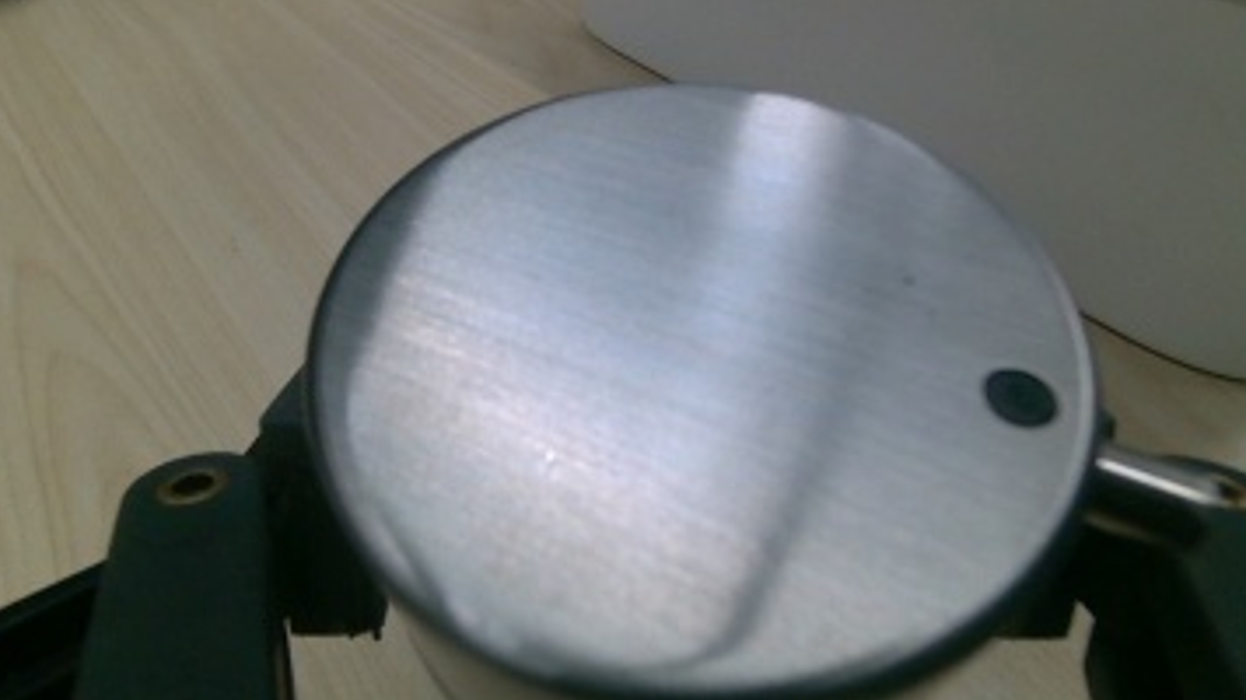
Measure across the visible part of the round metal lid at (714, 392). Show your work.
True size ~ 7.0 cm
Edges: (314, 404), (1094, 381)
Apparent size = sqrt((1094 - 314)**2 + (404 - 381)**2) = 780 px
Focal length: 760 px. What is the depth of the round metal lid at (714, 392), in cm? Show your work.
Depth = focal length * true size / apparent size = 760 * 7.0 / 780 = 6.8 cm
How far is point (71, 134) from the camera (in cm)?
25.0
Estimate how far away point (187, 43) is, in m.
0.287
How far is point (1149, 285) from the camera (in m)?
0.163
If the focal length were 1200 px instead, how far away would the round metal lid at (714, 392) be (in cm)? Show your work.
Depth = focal length * true size / apparent size = 1200 * 7.0 / 780 = 10.8 cm
